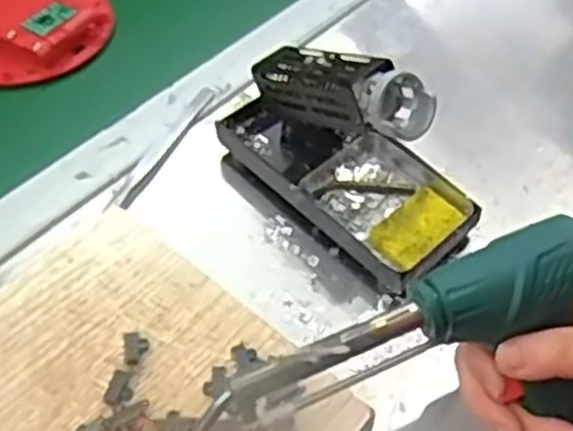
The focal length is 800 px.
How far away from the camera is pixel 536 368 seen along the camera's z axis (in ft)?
1.160

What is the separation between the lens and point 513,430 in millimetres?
378

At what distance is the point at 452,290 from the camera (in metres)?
0.348

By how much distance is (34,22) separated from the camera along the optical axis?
0.598 m

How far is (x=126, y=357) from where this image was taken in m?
0.437

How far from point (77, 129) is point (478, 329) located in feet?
1.980

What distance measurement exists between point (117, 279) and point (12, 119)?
40.9cm

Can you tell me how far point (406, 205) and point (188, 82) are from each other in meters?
0.186

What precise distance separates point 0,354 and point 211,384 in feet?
0.355

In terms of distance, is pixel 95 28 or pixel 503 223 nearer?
pixel 503 223

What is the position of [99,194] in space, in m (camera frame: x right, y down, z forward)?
(-0.114, -0.014, 0.529)

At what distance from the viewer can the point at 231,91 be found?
58.0cm

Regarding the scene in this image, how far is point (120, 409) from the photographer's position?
42.1 centimetres

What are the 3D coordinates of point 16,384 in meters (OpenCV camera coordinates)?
(-0.131, 0.083, 0.434)

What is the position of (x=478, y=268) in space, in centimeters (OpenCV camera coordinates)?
(8.6, 2.4, 35.3)

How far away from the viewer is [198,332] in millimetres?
450

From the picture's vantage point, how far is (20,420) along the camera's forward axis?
1.392 feet

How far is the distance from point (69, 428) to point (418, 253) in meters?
0.206

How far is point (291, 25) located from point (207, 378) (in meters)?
0.298
